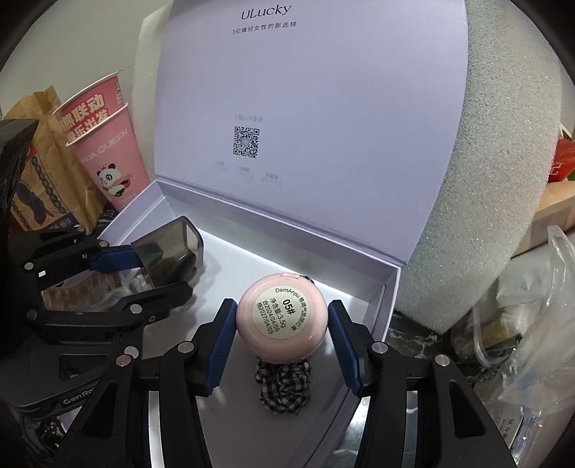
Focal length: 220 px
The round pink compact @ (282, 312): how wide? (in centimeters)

Approx. 4.7 cm.

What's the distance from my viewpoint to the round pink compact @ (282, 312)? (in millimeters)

Approx. 107 mm.

